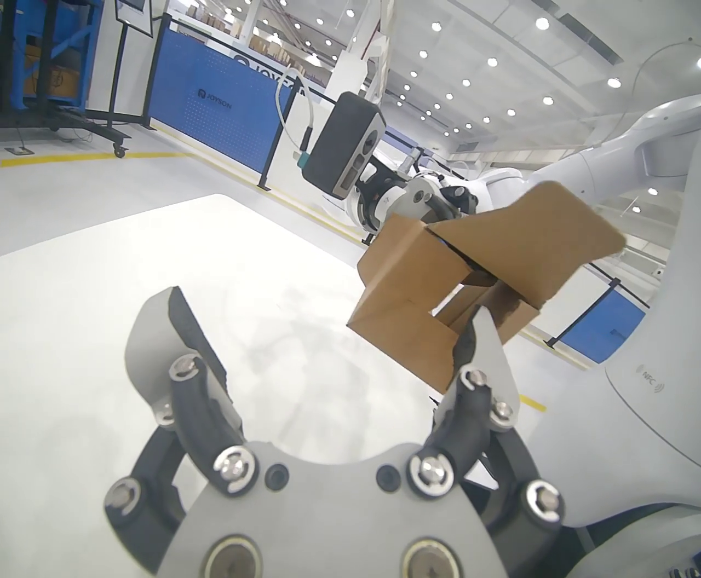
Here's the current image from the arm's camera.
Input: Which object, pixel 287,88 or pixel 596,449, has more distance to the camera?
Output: Pixel 287,88 is deeper.
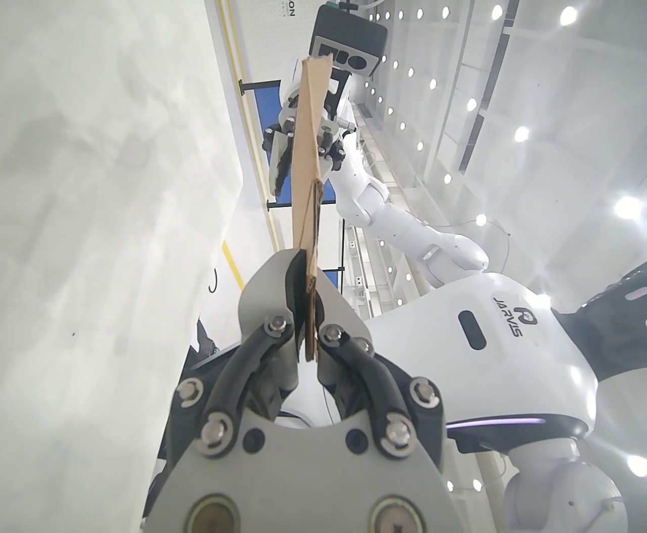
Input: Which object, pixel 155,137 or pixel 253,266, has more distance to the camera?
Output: Pixel 253,266 is deeper.
